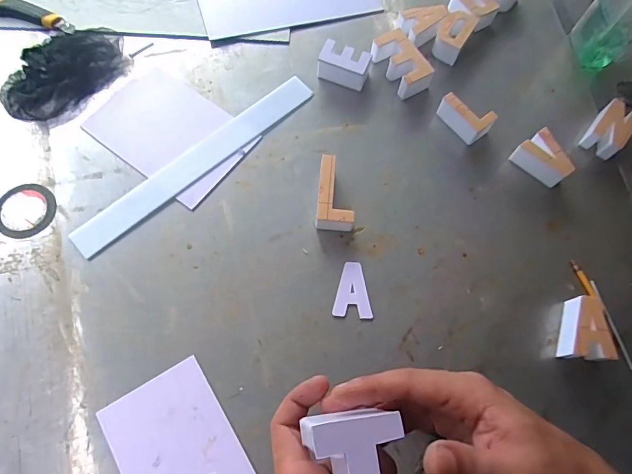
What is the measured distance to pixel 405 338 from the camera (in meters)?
0.604

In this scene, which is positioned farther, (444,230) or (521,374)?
(444,230)

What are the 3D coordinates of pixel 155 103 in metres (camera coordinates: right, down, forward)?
(-0.271, -0.226, 0.718)

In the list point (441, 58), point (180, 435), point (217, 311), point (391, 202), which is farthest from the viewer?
point (441, 58)

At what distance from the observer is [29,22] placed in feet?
2.534

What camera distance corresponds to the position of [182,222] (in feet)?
2.148

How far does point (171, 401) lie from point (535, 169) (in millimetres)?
654

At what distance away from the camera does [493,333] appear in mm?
615

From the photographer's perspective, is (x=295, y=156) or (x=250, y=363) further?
(x=295, y=156)

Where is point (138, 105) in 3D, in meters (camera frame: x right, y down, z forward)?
(-0.299, -0.222, 0.714)

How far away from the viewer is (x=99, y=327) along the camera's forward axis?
1.957ft

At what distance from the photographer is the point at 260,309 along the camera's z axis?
0.617 m

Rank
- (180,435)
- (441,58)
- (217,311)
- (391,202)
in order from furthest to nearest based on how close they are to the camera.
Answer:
(441,58), (391,202), (217,311), (180,435)

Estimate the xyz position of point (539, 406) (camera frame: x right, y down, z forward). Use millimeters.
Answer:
(306, 232, 582)

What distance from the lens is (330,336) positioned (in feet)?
1.984

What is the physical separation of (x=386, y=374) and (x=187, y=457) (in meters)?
0.403

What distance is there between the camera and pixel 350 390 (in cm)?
25.9

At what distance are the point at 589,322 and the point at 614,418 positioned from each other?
141mm

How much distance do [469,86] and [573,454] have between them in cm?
68.9

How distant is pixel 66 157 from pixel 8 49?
0.240 m

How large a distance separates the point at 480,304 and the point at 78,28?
32.68 inches

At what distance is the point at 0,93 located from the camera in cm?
70.6
